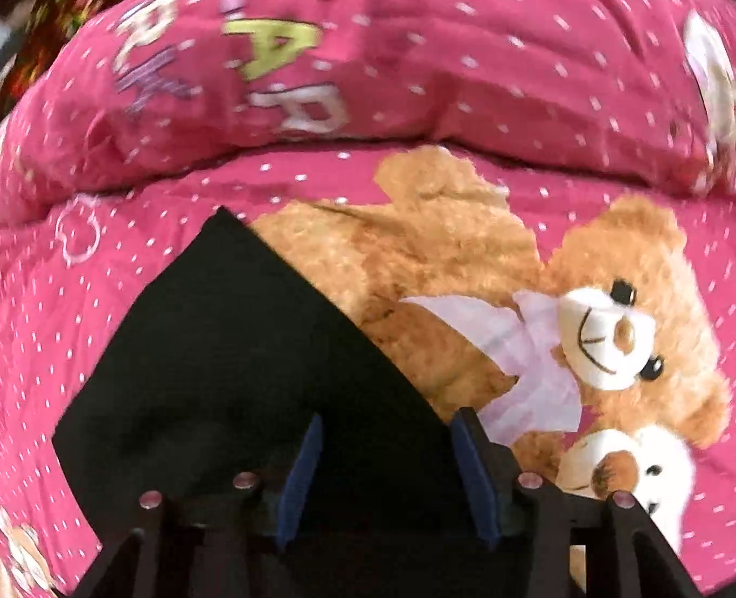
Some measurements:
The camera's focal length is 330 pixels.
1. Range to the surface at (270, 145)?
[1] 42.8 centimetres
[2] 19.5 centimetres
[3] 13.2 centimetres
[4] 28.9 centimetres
[3]
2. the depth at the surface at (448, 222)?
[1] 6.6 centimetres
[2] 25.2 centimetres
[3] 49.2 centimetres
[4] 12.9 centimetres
[4]
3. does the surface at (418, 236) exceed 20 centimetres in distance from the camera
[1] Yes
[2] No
[2]
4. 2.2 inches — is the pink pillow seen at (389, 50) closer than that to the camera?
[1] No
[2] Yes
[1]
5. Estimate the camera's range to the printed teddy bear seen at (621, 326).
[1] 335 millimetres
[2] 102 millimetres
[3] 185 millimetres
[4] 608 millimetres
[2]
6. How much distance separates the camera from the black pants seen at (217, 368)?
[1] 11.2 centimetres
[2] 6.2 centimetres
[1]
